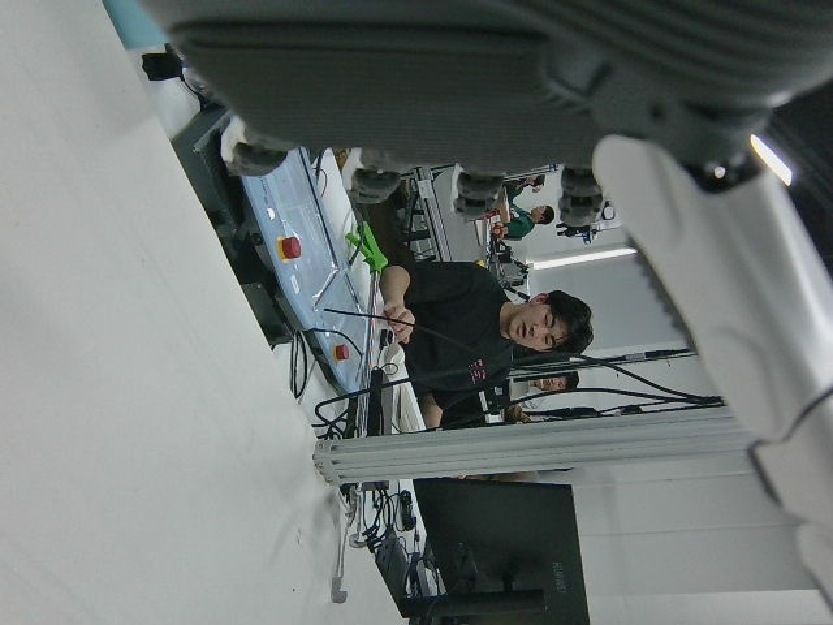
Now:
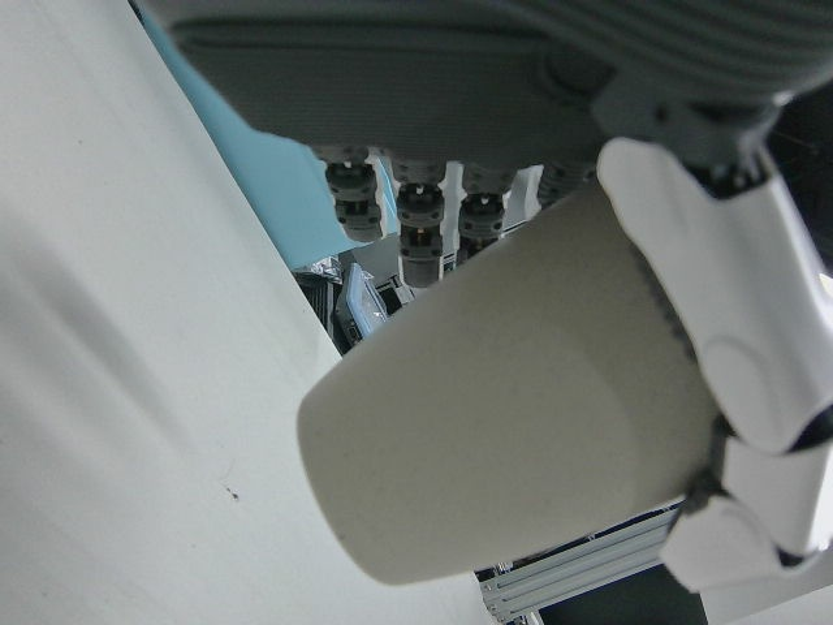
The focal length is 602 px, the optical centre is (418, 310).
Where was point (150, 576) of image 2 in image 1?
out of view
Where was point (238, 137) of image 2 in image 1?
out of view
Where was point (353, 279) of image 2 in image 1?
hidden
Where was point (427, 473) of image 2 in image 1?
out of view
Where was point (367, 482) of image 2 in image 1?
out of view
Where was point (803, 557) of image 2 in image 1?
out of view
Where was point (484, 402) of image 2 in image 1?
out of view
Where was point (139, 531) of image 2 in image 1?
out of view
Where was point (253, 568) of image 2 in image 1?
out of view
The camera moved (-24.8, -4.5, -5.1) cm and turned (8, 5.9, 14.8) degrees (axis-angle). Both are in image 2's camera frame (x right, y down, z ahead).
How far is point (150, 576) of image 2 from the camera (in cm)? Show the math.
Same point in image 1: out of view, so can't triangulate
Depth ≈ 23.9 cm
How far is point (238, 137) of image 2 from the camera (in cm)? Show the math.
Same point in image 1: out of view, so can't triangulate
Depth ≈ 54.1 cm
